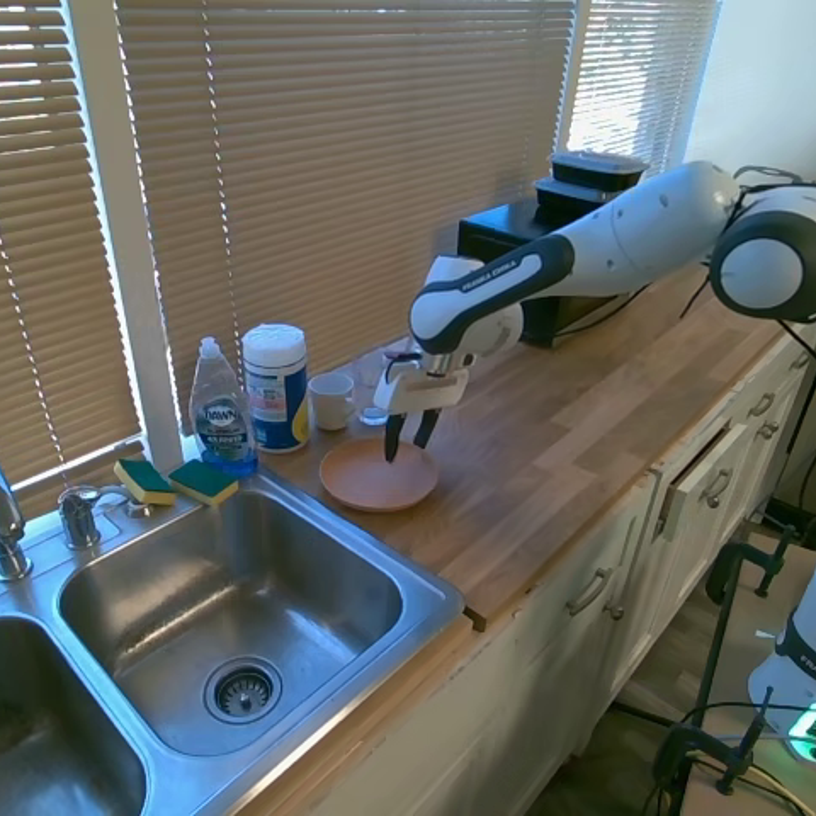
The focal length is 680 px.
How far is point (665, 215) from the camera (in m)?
0.737
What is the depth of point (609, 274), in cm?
80.1
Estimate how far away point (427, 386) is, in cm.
110.6
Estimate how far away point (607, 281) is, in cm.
80.9
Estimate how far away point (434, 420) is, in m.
1.171
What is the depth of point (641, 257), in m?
0.771
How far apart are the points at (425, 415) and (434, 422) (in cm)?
1.9
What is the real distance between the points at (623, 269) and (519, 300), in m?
0.123
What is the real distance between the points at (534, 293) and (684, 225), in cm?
17.6
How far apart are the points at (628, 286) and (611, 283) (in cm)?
2.4
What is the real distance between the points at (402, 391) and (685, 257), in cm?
43.8
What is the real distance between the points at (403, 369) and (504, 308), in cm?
21.8
